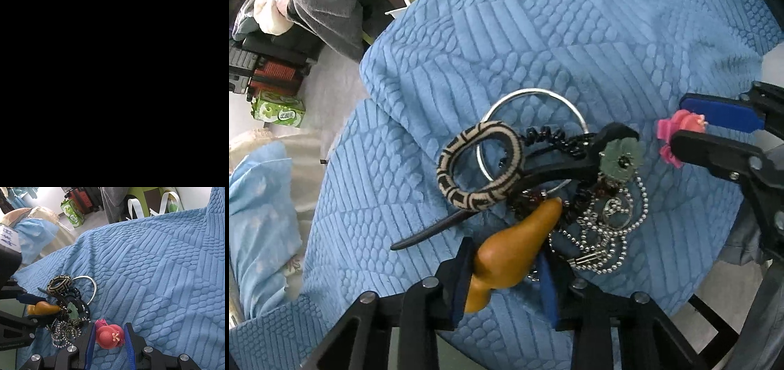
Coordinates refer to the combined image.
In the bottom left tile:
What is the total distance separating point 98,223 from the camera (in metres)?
1.213

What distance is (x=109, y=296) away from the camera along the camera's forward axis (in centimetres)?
16.7

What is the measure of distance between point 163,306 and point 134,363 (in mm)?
89

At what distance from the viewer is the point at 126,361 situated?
112 millimetres

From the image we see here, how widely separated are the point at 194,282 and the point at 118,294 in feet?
0.363

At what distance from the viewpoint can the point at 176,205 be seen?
20.21 inches

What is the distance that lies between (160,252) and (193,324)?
0.405 ft

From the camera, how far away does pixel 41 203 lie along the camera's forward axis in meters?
1.665

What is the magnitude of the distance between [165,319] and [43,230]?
2.331ft

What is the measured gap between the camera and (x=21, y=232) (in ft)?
1.564

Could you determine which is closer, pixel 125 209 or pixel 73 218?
pixel 125 209

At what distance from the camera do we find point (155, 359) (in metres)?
0.062

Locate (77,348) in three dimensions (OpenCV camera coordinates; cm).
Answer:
(-2.5, 4.9, 7.3)

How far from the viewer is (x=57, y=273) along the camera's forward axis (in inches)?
8.95

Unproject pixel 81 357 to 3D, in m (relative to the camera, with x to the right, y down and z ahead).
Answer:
(-0.021, 0.052, 0.066)

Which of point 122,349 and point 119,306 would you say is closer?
point 122,349

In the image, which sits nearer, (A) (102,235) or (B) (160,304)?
(B) (160,304)
